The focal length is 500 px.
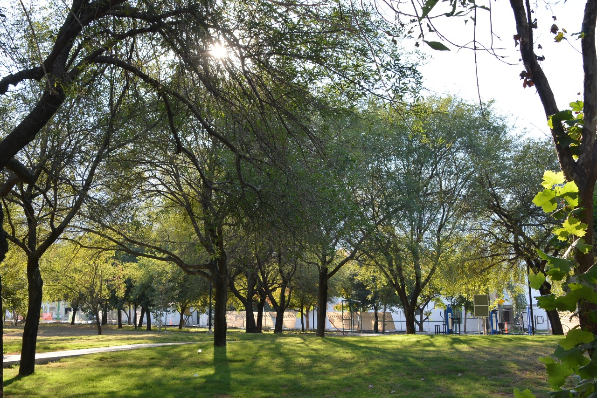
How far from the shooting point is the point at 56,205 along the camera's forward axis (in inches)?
464

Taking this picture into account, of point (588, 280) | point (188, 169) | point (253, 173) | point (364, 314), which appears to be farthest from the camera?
point (364, 314)

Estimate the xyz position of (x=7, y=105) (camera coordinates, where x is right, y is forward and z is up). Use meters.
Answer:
(-6.45, 10.98, 2.08)

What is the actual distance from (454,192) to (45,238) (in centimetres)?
1580

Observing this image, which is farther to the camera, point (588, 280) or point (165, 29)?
point (165, 29)

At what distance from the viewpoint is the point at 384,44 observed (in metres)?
7.21

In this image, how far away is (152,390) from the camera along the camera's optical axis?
10281mm

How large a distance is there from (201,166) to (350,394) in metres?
5.54

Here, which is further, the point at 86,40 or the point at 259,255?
the point at 259,255

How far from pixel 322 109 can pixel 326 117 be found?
130 cm

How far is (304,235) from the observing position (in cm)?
809

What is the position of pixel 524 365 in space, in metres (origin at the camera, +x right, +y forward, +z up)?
(5.40, 11.84, -3.97)

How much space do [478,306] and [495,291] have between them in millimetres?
9596

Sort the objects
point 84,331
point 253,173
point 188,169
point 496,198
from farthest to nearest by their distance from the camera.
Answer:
point 84,331
point 496,198
point 188,169
point 253,173

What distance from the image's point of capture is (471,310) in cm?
4609

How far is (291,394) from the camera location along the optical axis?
398 inches

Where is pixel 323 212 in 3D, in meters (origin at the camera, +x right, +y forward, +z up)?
(0.44, 8.64, -0.24)

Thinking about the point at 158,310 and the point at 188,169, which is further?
the point at 158,310

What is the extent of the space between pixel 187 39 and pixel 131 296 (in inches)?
1612

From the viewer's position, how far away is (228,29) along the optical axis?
6.83m

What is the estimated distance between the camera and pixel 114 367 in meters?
13.5

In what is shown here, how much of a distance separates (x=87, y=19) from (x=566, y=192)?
672 centimetres

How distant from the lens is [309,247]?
332 inches
